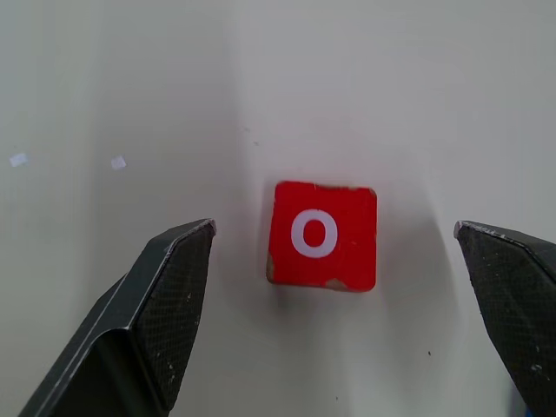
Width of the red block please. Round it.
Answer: ~3cm
